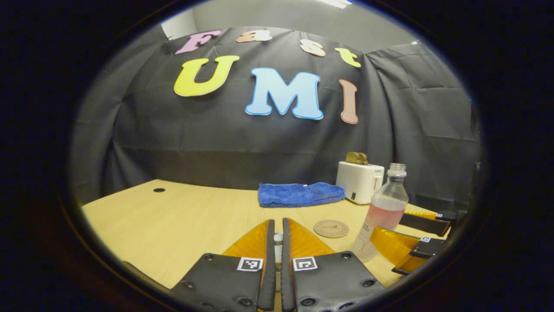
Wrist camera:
[request] Report the depth value at the blue cloth seen at 301,194. (Unit: centimetres) Reply in plain English.
[reply] The camera is separated from the blue cloth seen at 301,194 by 53.7 centimetres.
[request] Check whether the distance from the camera to pixel 199,79 exceeds 100 centimetres. (Y/N)
[reply] N
[request] i need the depth for pixel 293,236
(Unit: centimetres) Reply in plain English.
[reply] Pixel 293,236 has a depth from the camera of 9.8 centimetres.
[request] Say how far pixel 199,79 is from the blue cloth seen at 301,194. (Unit: centimetres) Reply in plain English.
[reply] The vector from pixel 199,79 to the blue cloth seen at 301,194 has a length of 84.8 centimetres.
[request] camera distance: pixel 362,160 less than pixel 317,108? (Y/N)
[reply] Y
[request] what is distance of pixel 229,118 to the camera
(Unit: centimetres) Reply in plain English.
[reply] Seen from the camera, pixel 229,118 lies at a depth of 60.4 centimetres.
